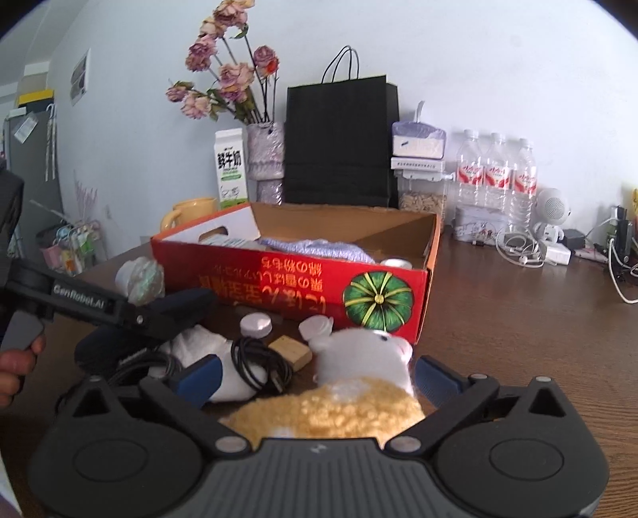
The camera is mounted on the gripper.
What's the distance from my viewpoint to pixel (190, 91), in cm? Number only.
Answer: 63.1
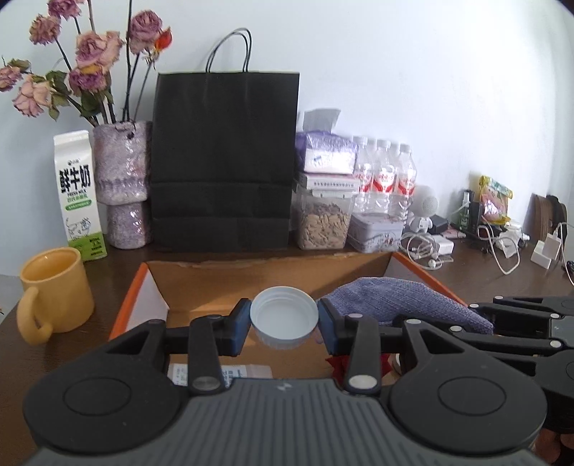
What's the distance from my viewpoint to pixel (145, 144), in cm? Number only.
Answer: 40.5
